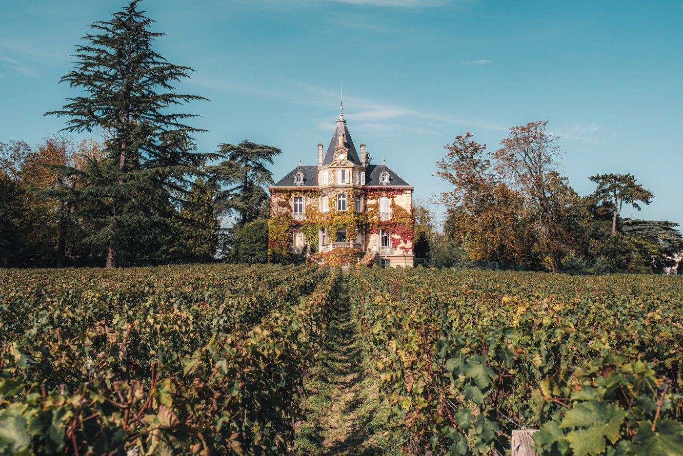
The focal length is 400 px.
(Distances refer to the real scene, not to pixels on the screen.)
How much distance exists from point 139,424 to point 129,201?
25.7m

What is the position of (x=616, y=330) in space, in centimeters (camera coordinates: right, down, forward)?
(319, 119, 470)

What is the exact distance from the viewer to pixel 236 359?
3.39 meters

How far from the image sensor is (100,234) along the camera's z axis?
82.0 feet

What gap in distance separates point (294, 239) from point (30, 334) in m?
34.2

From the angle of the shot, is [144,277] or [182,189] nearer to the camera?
[144,277]

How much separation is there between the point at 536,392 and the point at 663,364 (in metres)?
2.13

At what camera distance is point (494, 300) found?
30.8 feet

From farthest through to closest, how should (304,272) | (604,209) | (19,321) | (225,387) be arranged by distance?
(604,209), (304,272), (19,321), (225,387)

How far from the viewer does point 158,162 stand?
2795cm

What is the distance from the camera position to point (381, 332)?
20.3 ft

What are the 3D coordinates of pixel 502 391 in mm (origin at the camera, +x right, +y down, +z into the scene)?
(1497, 1520, 3760)

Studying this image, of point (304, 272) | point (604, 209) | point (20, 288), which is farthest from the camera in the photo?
point (604, 209)

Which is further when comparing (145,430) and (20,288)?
(20,288)

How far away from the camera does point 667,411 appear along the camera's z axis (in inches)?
105

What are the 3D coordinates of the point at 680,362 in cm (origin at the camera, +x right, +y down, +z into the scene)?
(289, 114, 346)

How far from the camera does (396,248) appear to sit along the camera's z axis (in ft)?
128

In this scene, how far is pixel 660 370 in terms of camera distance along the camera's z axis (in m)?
3.87

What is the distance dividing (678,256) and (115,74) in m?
65.9

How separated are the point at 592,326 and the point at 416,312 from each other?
2.46 meters

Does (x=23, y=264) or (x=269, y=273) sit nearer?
(x=269, y=273)

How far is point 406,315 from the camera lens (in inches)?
238

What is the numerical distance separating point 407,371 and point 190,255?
1474 inches
